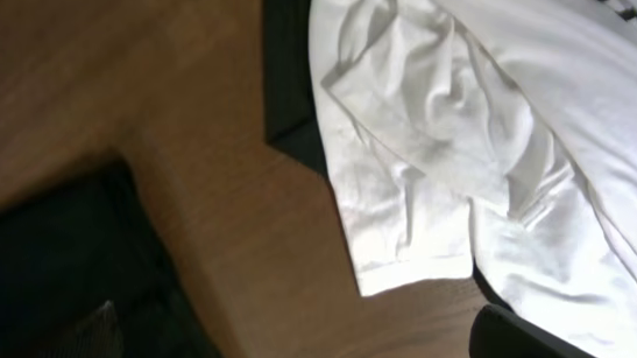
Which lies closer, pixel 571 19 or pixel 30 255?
pixel 571 19

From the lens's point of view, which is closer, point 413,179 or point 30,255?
point 413,179

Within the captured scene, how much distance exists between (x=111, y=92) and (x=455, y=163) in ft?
0.84

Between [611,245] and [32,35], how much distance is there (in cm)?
43.6

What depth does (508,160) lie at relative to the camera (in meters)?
0.26

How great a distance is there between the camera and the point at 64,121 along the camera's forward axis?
282 millimetres

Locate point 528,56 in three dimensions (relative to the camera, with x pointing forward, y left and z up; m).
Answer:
(0.238, -0.127, 0.074)

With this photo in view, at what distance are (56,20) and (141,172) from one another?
131mm

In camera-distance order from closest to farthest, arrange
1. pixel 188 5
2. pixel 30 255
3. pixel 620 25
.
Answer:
pixel 620 25 → pixel 188 5 → pixel 30 255

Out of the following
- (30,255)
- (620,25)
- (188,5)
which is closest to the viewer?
(620,25)

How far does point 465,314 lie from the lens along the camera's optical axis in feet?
0.95

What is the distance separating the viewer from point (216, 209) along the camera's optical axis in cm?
28.7

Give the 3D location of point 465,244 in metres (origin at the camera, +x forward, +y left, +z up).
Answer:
(0.265, -0.101, -0.045)

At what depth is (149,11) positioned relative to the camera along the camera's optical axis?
272mm

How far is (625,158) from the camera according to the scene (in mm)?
235

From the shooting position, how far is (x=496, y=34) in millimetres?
240

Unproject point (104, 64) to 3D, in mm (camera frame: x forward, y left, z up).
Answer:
(277, 163, 87)

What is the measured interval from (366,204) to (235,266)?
11.2cm

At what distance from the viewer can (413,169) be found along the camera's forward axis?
10.23 inches

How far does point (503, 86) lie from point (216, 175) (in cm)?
20.7

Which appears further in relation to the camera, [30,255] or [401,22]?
[30,255]

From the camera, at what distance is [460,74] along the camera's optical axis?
0.25 meters

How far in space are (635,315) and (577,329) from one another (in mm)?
36
